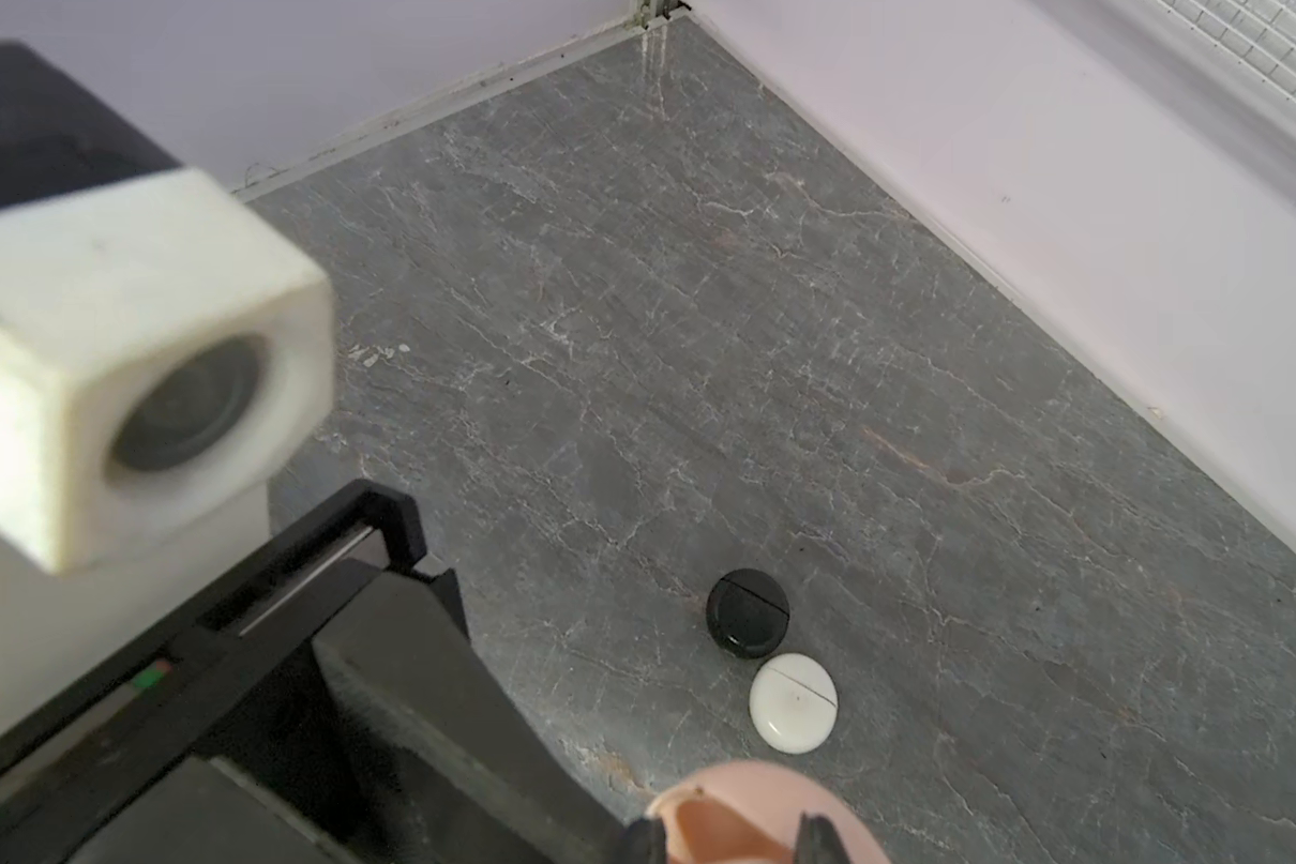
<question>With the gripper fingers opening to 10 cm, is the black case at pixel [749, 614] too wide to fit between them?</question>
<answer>Nope.</answer>
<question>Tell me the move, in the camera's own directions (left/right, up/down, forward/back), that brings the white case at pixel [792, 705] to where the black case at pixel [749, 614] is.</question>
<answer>Left: 2.3 cm / up: 4.3 cm / forward: 2.1 cm.</answer>
